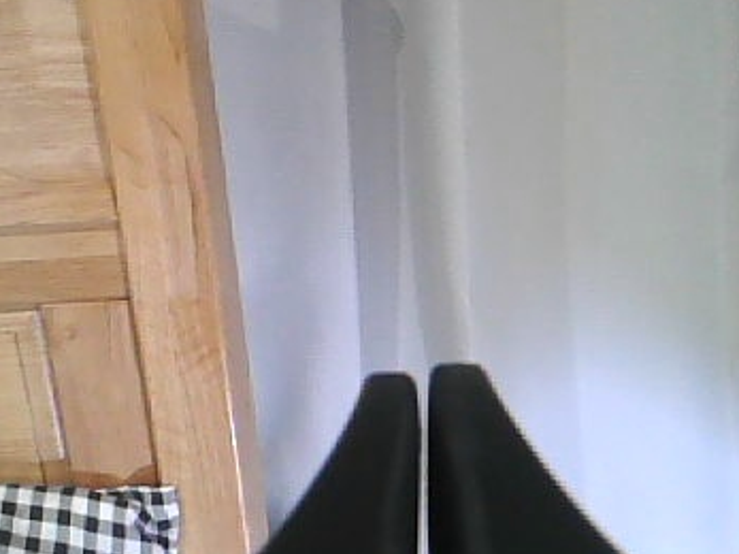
**Question:** Which one is farther, camera-wise: pixel <22, 324> or pixel <529, 476>? Reply in plain English.
**Answer:** Comparing pixel <529, 476> and pixel <22, 324>, the more distant object is pixel <22, 324>.

**Question:** Which one is farther, camera-wise: pixel <20, 135> or pixel <708, 465>? Reply in plain English.
**Answer:** Comparing pixel <708, 465> and pixel <20, 135>, the more distant object is pixel <708, 465>.

**Question:** What is the depth value of pixel <386, 58>? [cm] Reply in plain English.
**Answer:** From the lens, pixel <386, 58> is about 81.4 centimeters away.

**Question:** Distance of pixel <156, 295> from the lens? [cm] Reply in plain English.
**Answer:** The image puts pixel <156, 295> at a depth of 73.8 centimeters.

**Question:** What distance separates pixel <399, 120> from the camera? [cm] Reply in plain English.
**Answer:** The distance between the lens and pixel <399, 120> is 82.5 centimeters.

